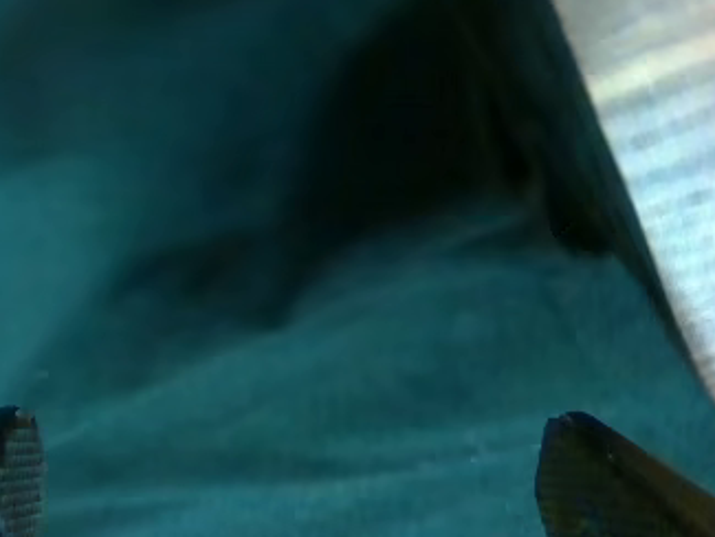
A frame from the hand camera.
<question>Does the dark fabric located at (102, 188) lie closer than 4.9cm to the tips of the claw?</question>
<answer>no</answer>
